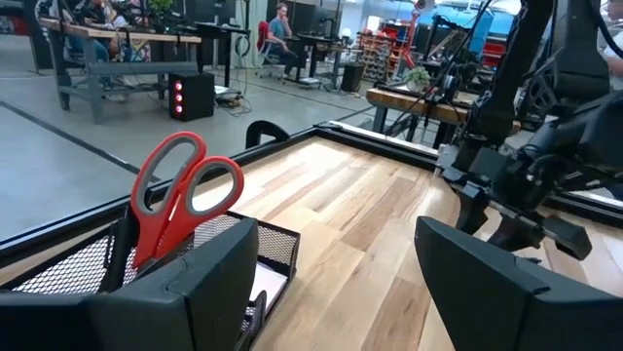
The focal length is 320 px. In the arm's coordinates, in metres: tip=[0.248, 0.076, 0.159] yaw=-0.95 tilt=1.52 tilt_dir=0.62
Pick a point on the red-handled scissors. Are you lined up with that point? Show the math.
Red-handled scissors: pixel (175, 201)
Going straight down, the gripper lands: below the image
Offset right in the image ≈ -0.103 m
Offset up in the image ≈ 0.109 m
Image right, in the arm's axes = (cos(yaw), sin(yaw)) = (cos(-0.95), sin(-0.95)) = (0.582, -0.813)
Image up, in the arm's axes = (-sin(yaw), cos(yaw)) = (0.813, 0.582)
Move = offset right × image right + offset up × image up = -0.103 × (0.582, -0.813) + 0.109 × (0.813, 0.582) = (0.029, 0.147) m
New position = tip + move = (0.248, 0.076) + (0.029, 0.147) = (0.277, 0.223) m
Distance to move = √(0.029² + 0.147²) = 0.150 m
Lined up (within 0.02 m)? 0.150 ≥ 0.02, so no
